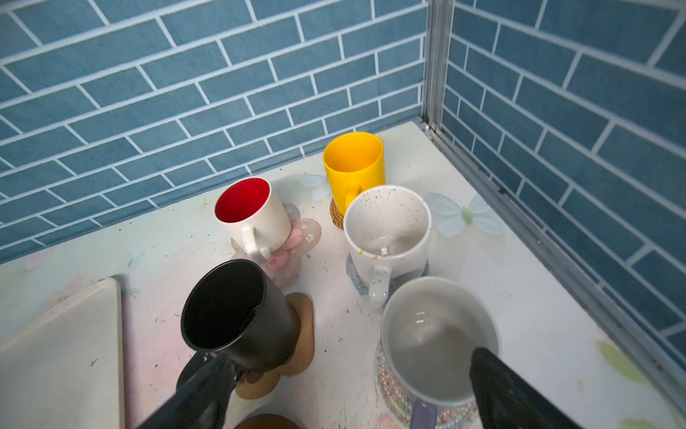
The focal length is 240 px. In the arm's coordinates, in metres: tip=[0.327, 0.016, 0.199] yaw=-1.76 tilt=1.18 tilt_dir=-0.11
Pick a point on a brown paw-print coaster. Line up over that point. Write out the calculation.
Brown paw-print coaster: pixel (304, 336)
Going straight down, the gripper lands at: (383, 411)
Error right in the picture ≈ -0.087 m
Error up in the picture ≈ 0.068 m
Picture right, in the arm's axes = (cos(yaw), sin(yaw)) = (cos(-1.76), sin(-1.76)) = (-0.188, -0.982)
Picture up, in the arm's axes = (-sin(yaw), cos(yaw)) = (0.982, -0.188)
Move = error right × picture right + error up × picture up = -0.087 × (-0.188, -0.982) + 0.068 × (0.982, -0.188) = (0.083, 0.073) m
Goal = tip + move = (0.327, 0.016) + (0.083, 0.073) = (0.410, 0.089) m
Distance to move = √(0.083² + 0.073²) = 0.111 m
Lined up before moving (within 0.02 m)? 0.111 ≥ 0.02, so no
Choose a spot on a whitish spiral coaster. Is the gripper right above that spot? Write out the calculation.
Whitish spiral coaster: pixel (386, 382)
Going straight down, the gripper lands at: (383, 411)
Error right in the picture ≈ 0.005 m
Error up in the picture ≈ 0.022 m
Picture right, in the arm's axes = (cos(yaw), sin(yaw)) = (cos(-1.76), sin(-1.76)) = (-0.188, -0.982)
Picture up, in the arm's axes = (-sin(yaw), cos(yaw)) = (0.982, -0.188)
Move = error right × picture right + error up × picture up = 0.005 × (-0.188, -0.982) + 0.022 × (0.982, -0.188) = (0.021, -0.009) m
Goal = tip + move = (0.327, 0.016) + (0.021, -0.009) = (0.348, 0.007) m
Distance to move = √(0.021² + (-0.009)²) = 0.023 m
Lined up (within 0.02 m)? 0.023 ≥ 0.02, so no
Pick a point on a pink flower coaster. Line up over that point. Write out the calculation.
Pink flower coaster: pixel (297, 237)
Going straight down, the gripper lands at: (383, 411)
Error right in the picture ≈ -0.116 m
Error up in the picture ≈ 0.209 m
Picture right, in the arm's axes = (cos(yaw), sin(yaw)) = (cos(-1.76), sin(-1.76)) = (-0.188, -0.982)
Picture up, in the arm's axes = (-sin(yaw), cos(yaw)) = (0.982, -0.188)
Move = error right × picture right + error up × picture up = -0.116 × (-0.188, -0.982) + 0.209 × (0.982, -0.188) = (0.227, 0.075) m
Goal = tip + move = (0.327, 0.016) + (0.227, 0.075) = (0.554, 0.091) m
Distance to move = √(0.227² + 0.075²) = 0.239 m
Lined up before moving (within 0.02 m)? 0.239 ≥ 0.02, so no
